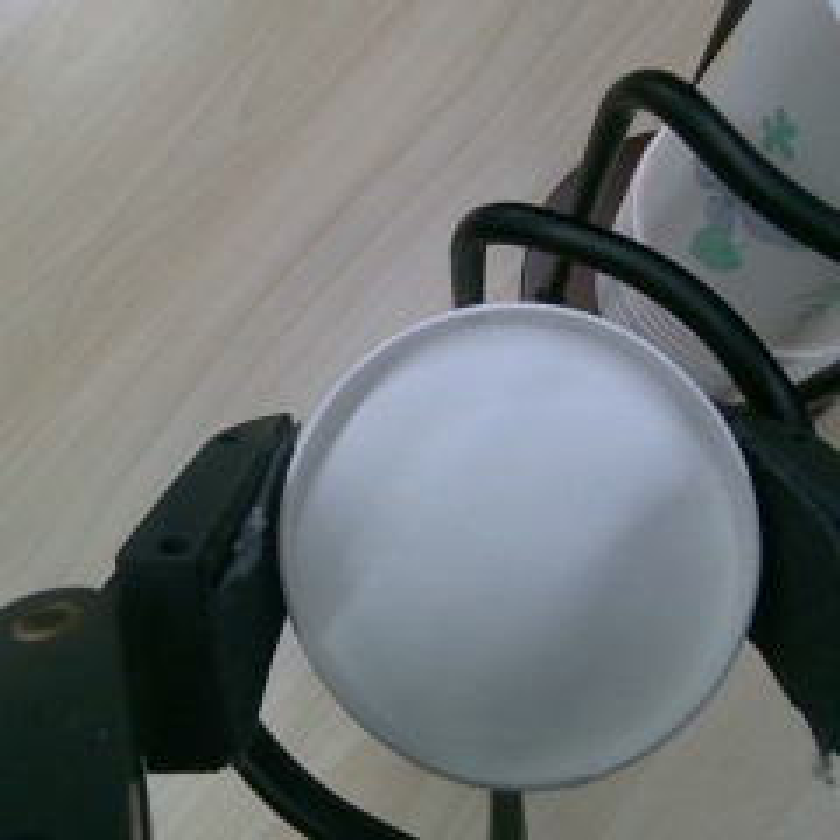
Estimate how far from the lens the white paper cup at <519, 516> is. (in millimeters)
83 millimeters or so.
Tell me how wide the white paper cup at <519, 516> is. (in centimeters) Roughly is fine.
5 centimeters wide.
